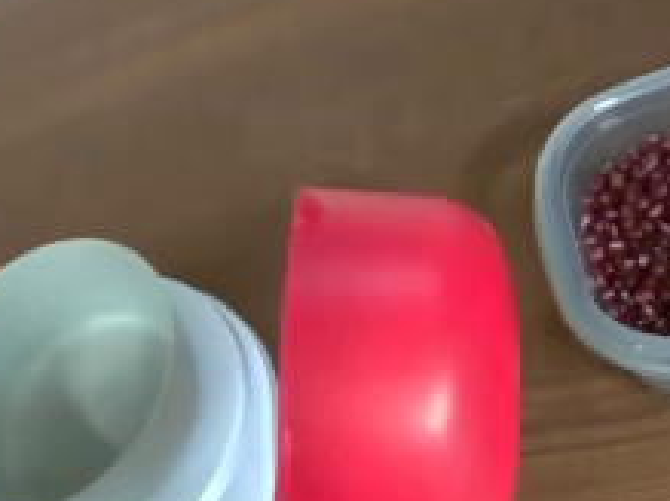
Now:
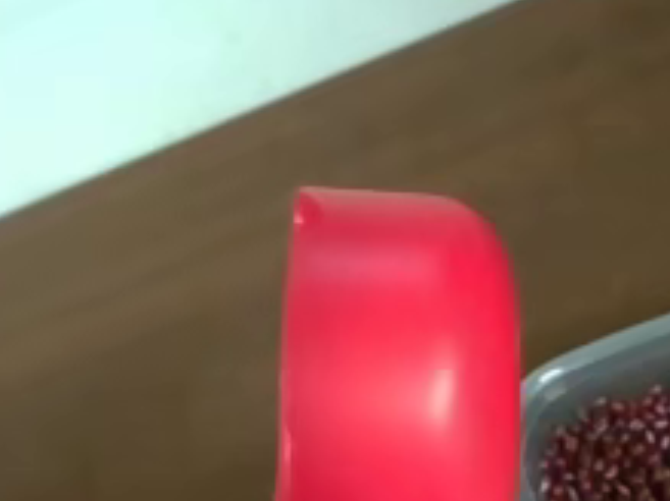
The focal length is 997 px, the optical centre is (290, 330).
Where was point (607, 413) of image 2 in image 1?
[657, 151]
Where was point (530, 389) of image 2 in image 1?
[580, 118]
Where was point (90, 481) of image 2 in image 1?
[139, 217]
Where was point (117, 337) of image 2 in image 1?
[172, 81]
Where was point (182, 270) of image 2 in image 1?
[240, 16]
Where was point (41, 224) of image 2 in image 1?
out of view
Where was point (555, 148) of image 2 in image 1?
out of view
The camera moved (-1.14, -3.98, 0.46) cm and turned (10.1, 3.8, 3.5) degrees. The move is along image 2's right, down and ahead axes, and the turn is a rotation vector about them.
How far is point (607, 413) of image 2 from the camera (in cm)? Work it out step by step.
Same point in image 1: (657, 151)
Lens distortion: small
Without the rotation = (657, 151) rotated by (-10.1, -3.8, -3.5) degrees = (572, 311)
Shift in y = 311 - 413 = -102 px
Pixels from centre = 311 - 330 = -19 px
Depth = (focal length * move down - pixels from centre * move ahead) / shift = (997 * (-3.98) - (-19) * 0.46) / (-102) = (-3968.06 - (-8.74)) / (-102) = -3959.32 / (-102) = 38.8 cm
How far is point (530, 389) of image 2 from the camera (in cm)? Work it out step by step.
Same point in image 1: (580, 118)
Lens distortion: small
Without the rotation = (580, 118) rotated by (-10.1, -3.8, -3.5) degrees = (496, 284)
Shift in y = 284 - 389 = -105 px
Pixels from centre = 284 - 330 = -46 px
Depth = (focal length * move down - pixels from centre * move ahead) / shift = (997 * (-3.98) - (-46) * 0.46) / (-105) = (-3968.06 - (-21.16)) / (-105) = -3946.9 / (-105) = 37.6 cm
